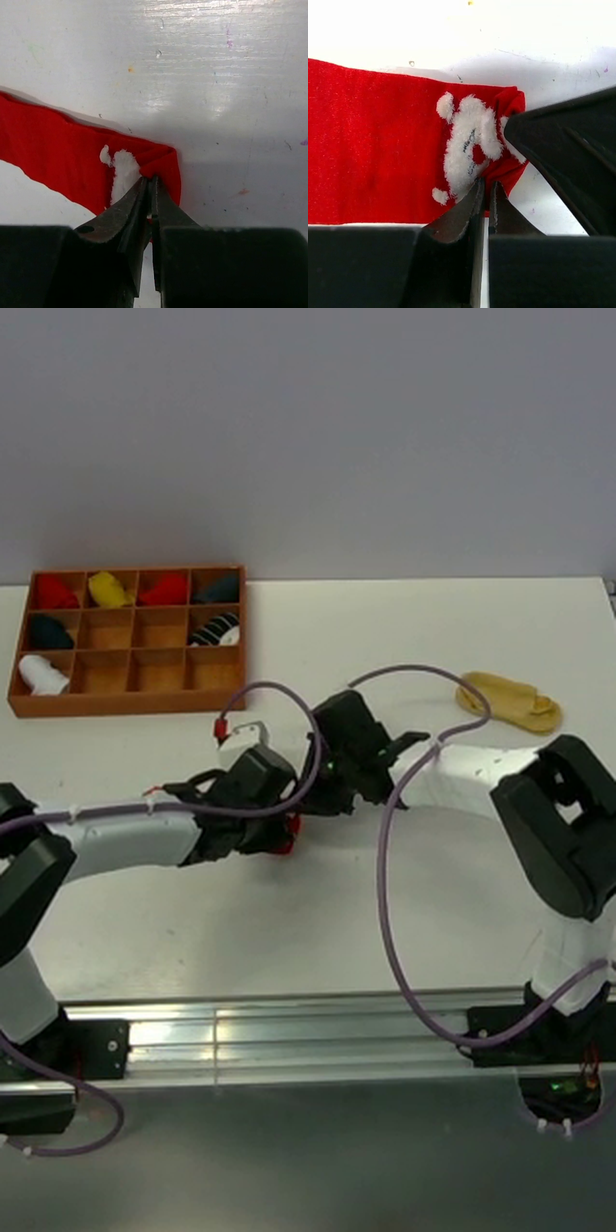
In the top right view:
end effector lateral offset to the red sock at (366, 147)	2.5 inches to the left
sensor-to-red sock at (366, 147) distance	5.0 inches
